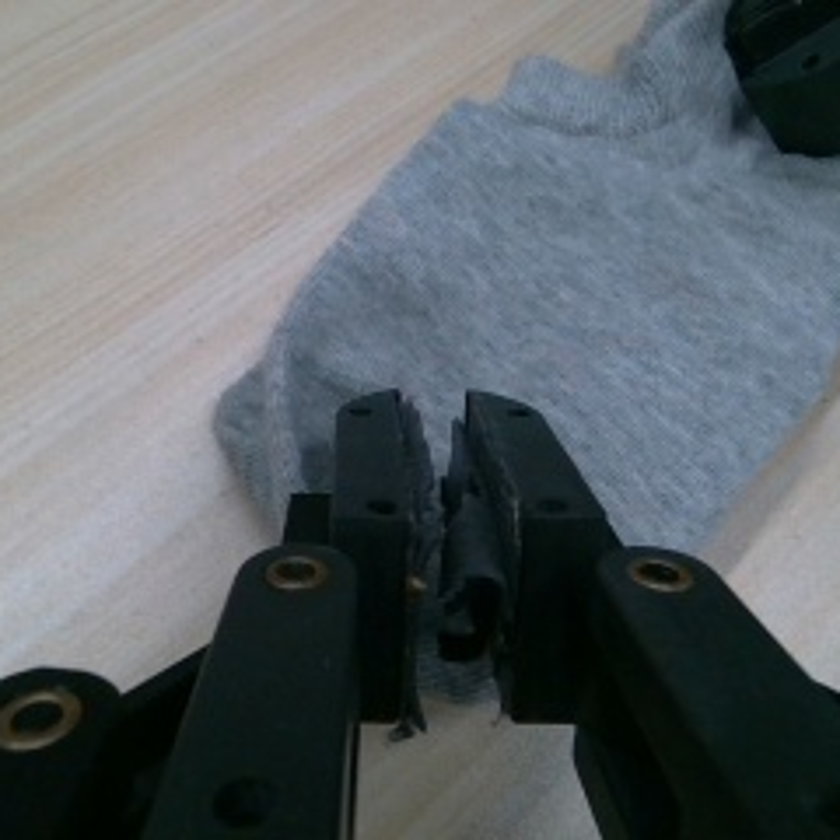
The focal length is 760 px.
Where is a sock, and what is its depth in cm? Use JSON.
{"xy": [600, 264], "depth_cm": 14.9}
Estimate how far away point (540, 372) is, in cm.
12.5
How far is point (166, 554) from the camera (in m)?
0.125
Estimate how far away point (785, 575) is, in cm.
12.6
